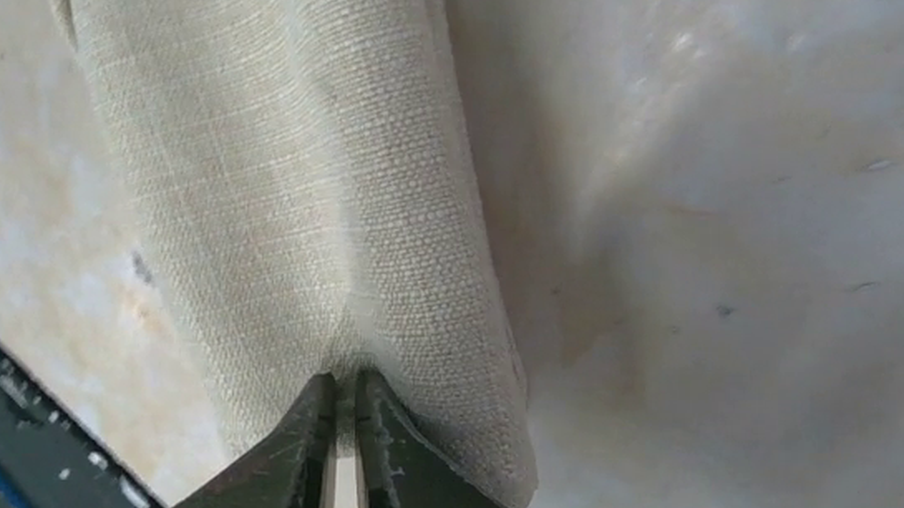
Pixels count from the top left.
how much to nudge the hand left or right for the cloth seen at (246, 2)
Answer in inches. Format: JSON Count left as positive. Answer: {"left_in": 0.8}
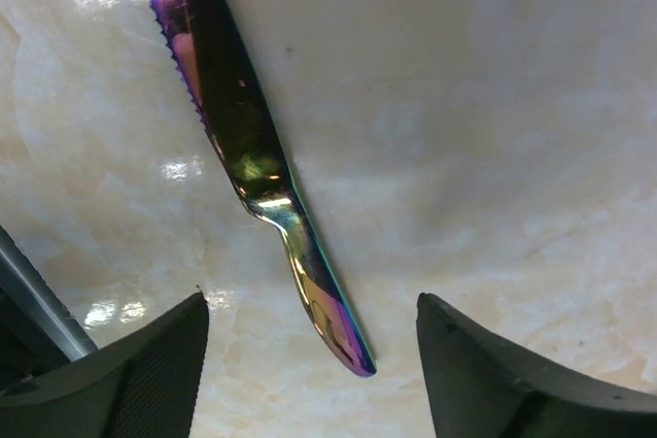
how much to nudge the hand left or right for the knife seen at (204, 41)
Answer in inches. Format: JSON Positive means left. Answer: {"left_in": 1.1}
